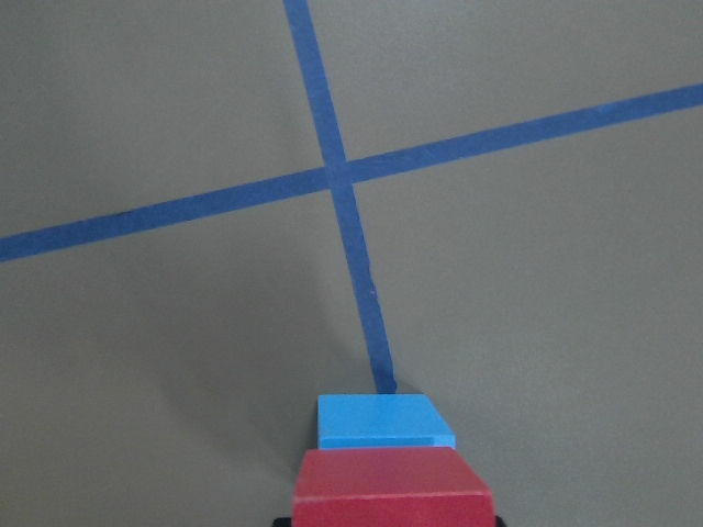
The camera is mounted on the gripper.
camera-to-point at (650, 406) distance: 24.1 cm.
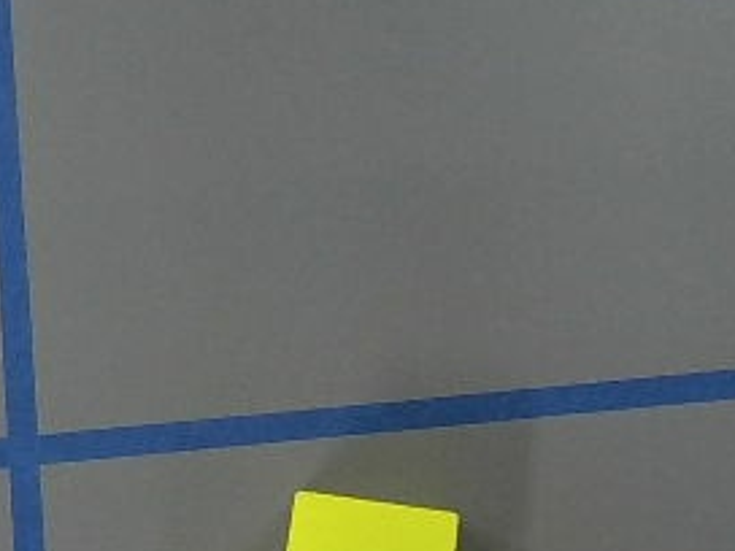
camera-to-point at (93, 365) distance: 41.8 cm.
